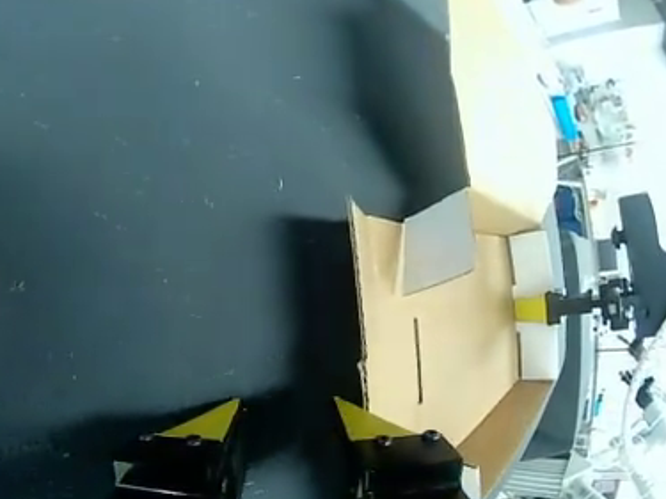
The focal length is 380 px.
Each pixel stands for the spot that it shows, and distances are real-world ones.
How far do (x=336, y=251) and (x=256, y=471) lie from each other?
86 mm

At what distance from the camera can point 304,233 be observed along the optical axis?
0.438 ft

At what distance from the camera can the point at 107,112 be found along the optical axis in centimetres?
8.6

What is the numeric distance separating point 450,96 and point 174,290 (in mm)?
269

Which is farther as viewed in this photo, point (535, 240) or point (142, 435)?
point (535, 240)

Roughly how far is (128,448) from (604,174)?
4.884 meters

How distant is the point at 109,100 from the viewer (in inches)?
3.41

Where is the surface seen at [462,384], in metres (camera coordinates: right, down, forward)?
(0.085, 0.084, 0.219)

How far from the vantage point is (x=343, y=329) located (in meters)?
0.142

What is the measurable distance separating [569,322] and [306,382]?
118.2cm

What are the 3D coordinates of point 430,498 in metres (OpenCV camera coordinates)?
(0.023, 0.054, 0.068)

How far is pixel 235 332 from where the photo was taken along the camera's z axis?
10.7cm

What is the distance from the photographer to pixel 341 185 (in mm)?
154

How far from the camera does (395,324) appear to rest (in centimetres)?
16.9

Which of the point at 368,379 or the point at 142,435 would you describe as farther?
the point at 368,379

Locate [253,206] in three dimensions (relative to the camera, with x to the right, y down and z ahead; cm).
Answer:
(-2.6, -1.4, 11.9)

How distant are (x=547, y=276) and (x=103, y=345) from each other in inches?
13.43

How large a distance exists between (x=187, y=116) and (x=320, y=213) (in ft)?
0.200

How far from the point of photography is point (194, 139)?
0.106 meters

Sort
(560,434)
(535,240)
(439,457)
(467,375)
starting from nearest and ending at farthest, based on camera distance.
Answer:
(439,457)
(467,375)
(535,240)
(560,434)

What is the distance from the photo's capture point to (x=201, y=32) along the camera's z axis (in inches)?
4.44

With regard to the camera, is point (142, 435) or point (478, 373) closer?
point (142, 435)

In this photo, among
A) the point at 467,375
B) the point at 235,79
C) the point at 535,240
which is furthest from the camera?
the point at 535,240
